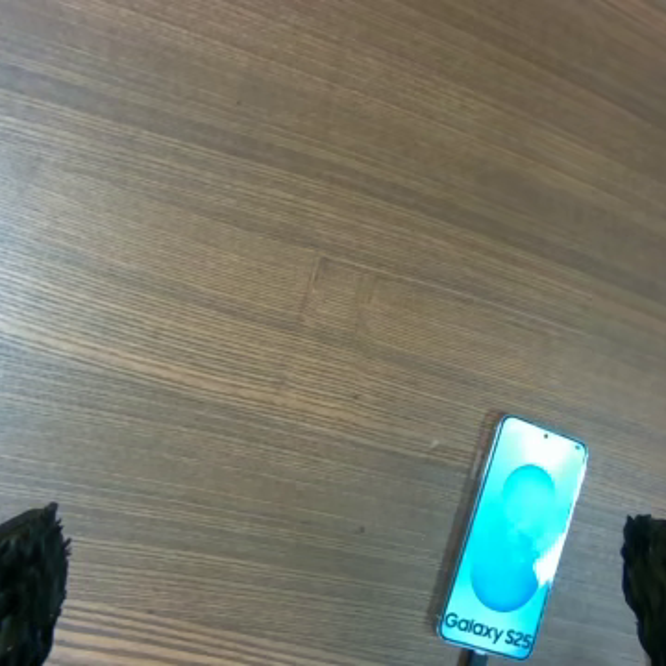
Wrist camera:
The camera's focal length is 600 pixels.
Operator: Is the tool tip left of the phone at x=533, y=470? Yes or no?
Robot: Yes
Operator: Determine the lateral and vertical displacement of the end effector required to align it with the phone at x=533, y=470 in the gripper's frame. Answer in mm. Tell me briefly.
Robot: Move the gripper 117 mm right and 180 mm down.
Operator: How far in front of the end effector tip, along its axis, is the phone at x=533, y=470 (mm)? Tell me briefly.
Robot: Around 243 mm forward.
